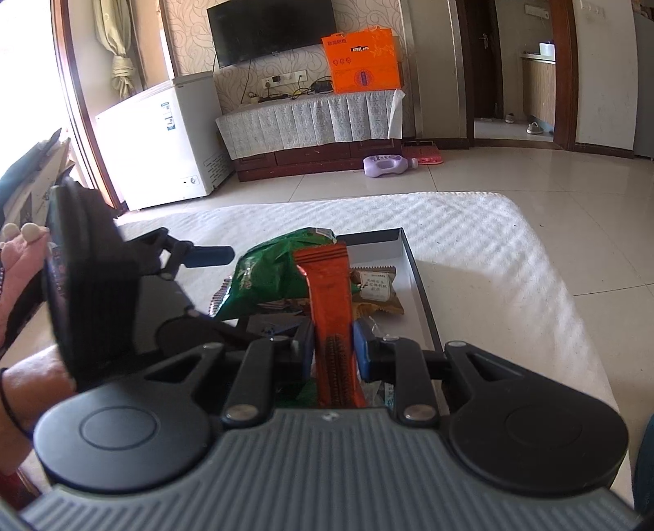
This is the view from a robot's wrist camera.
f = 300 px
Seen from the camera, the spot at (536, 62) lies further off than the spot at (296, 488) by about 2.07 m.
Going straight from the spot at (411, 200) to the spot at (296, 488) covers 0.48 m.
Between the spot at (240, 101) and the spot at (187, 439), the object deeper in the scene is the spot at (240, 101).
Comparing how far the spot at (402, 141) and the spot at (411, 200) are from the camera, the nearer is the spot at (411, 200).
The depth of the spot at (152, 103) is 1.53 m.
Taking depth into account, the spot at (402, 141) and the spot at (536, 62) are 1.97 m apart.
The actual distance between the spot at (240, 101) and the spot at (152, 103) is close to 0.74 m.
